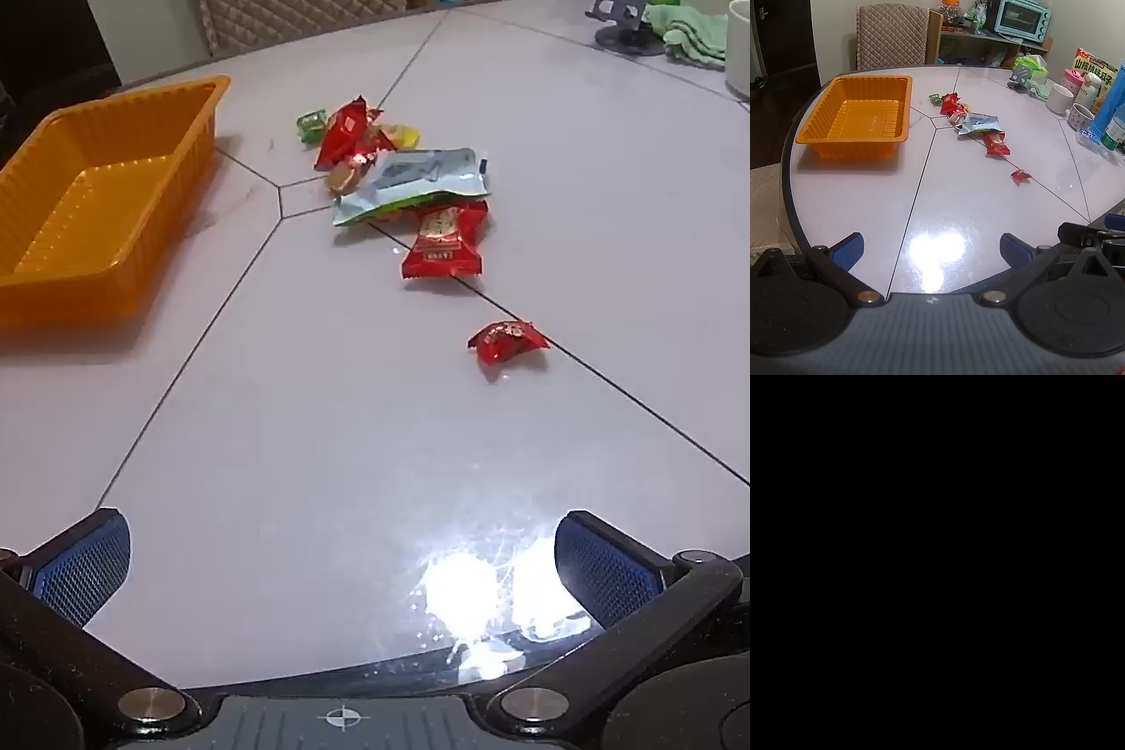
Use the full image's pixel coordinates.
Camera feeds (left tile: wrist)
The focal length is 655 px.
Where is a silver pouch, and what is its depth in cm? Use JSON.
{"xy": [418, 183], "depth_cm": 45.3}
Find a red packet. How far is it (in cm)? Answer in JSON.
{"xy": [442, 243], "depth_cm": 40.7}
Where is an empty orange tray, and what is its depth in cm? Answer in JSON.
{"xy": [81, 209], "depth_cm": 58.2}
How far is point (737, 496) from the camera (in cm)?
28.5
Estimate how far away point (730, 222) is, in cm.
40.8
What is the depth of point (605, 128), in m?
0.510
